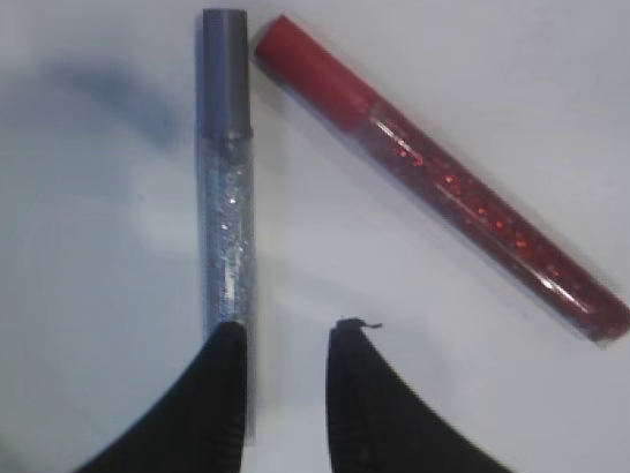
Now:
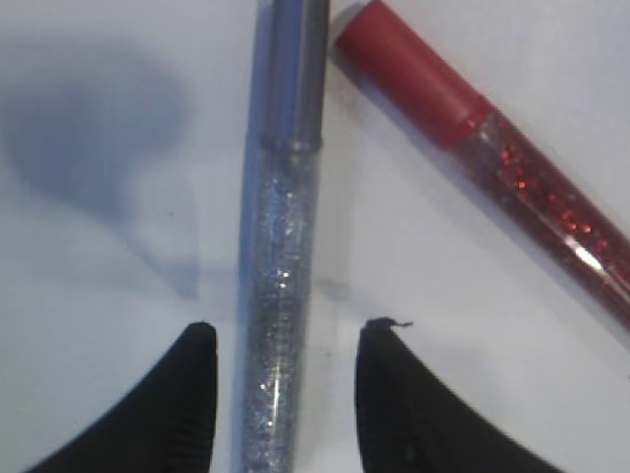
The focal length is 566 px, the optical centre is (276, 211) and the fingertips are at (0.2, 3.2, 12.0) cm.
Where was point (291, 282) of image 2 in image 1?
[236, 245]
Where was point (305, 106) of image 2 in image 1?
[234, 104]
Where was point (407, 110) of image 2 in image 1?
[315, 101]
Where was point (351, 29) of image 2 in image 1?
[266, 41]
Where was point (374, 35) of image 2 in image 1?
[283, 45]
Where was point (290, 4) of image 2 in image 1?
[214, 26]
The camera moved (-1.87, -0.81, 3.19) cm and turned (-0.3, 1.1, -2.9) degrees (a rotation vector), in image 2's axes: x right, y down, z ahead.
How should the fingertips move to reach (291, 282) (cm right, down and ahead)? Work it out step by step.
Same point in image 1: (236, 245)
Lens distortion: small
With the camera's turn undone = (236, 245) rotated by (0.3, -1.1, 2.9) degrees = (223, 240)
Shift in x = 223 − 291 = -68 px
Pixels from centre = 223 − 276 = -53 px
Depth = (focal length × move right − pixels from centre × move ahead) / shift = (566 × (-1.87) − (-53) × 3.19) / (-68) = (-1058.42 − (-169.07)) / (-68) = -889.35 / (-68) = 13.1 cm
Right of the camera = (x − centre x) × depth / focal length = (291 − 276) × 13.1 / 566 = 0.3 cm
Down from the camera = (y − centre y) × depth / focal length = (282 − 211) × 13.1 / 566 = 1.6 cm
Offset = (right, down, depth) − fingertips = (0.3, 1.6, 13.1) − (0.2, 3.2, 12.0) = (0.1, -1.6, 1.1) cm
Between the fingers? no
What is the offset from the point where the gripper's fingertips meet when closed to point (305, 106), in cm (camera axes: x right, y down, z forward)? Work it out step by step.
Same point in image 1: (234, 104)
Lens distortion: small
With the camera's turn undone = (234, 104) rotated by (0.3, -1.1, 2.9) degrees = (229, 98)
Shift in x = 229 − 305 = -76 px
Pixels from centre = 229 − 276 = -47 px
Depth = (focal length × move right − pixels from centre × move ahead) / shift = (566 × (-1.87) − (-47) × 3.19) / (-76) = (-1058.42 − (-149.93)) / (-76) = -908.49 / (-76) = 12.0 cm
Right of the camera = (x − centre x) × depth / focal length = (305 − 276) × 12.0 / 566 = 0.6 cm
Down from the camera = (y − centre y) × depth / focal length = (106 − 211) × 12.0 / 566 = -2.2 cm
Offset = (right, down, depth) − fingertips = (0.6, -2.2, 12.0) − (0.2, 3.2, 12.0) = (0.4, -5.4, 0.0) cm
Between the fingers? no
